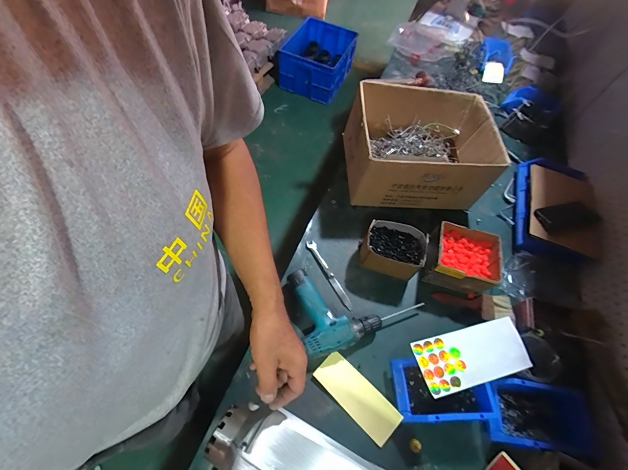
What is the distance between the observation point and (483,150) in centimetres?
85.3

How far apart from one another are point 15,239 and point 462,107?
41.36 inches

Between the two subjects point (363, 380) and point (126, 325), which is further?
point (363, 380)

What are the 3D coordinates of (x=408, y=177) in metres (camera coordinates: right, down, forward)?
(0.240, -0.146, 0.771)

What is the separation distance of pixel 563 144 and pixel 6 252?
136.1 centimetres

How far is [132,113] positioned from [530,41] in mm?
1748

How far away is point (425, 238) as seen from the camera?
75.8 cm

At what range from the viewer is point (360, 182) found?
83.8cm

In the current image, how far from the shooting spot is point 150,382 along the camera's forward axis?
29.8 cm

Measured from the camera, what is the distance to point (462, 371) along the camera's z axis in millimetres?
609

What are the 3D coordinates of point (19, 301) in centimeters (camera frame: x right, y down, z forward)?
(-13.9, 3.1, 14.3)

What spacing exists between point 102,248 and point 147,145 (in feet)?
0.23

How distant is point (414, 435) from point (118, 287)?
64.2 centimetres

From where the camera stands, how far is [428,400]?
2.071 feet

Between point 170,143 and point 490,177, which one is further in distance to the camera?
point 490,177

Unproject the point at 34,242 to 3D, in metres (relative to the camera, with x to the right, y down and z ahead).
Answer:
(-0.131, 0.003, 0.142)

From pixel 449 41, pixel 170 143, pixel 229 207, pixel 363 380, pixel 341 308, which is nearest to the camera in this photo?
pixel 170 143

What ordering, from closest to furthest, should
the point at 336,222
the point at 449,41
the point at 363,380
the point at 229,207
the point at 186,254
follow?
1. the point at 186,254
2. the point at 229,207
3. the point at 363,380
4. the point at 336,222
5. the point at 449,41

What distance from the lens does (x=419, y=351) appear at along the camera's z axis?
61.0 cm

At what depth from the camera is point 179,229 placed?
22.8 centimetres

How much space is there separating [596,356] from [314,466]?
0.70 m

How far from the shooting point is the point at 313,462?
41.3cm

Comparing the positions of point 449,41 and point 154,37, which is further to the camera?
point 449,41
